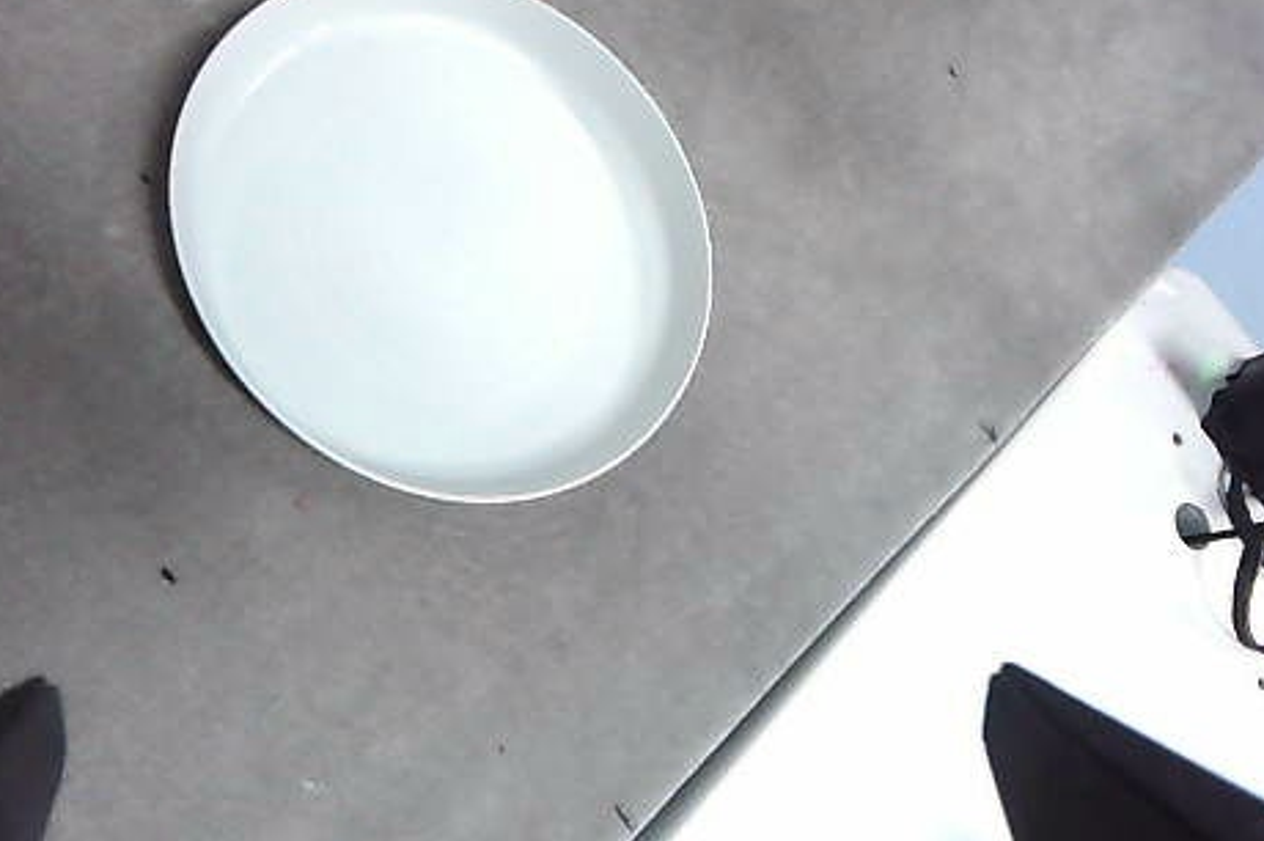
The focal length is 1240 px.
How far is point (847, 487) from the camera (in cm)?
46.5
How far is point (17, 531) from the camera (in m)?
0.35
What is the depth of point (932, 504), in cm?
47.9
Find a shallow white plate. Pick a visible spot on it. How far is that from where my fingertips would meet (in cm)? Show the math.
Where the fingertips would meet: at (539, 705), depth ~ 12.3 cm
Shallow white plate: at (443, 237), depth ~ 42.1 cm
Forward = object depth - fingertip depth = 42.1 - 12.3 = 29.8 cm
Right of the fingertips ~ -3.0 cm
Down from the fingertips ~ -8.6 cm
Distance = sqrt(forward**2 + right**2 + down**2) = sqrt(29.8**2 + (-3.0)**2 + (-8.6)**2) = 31.2 cm
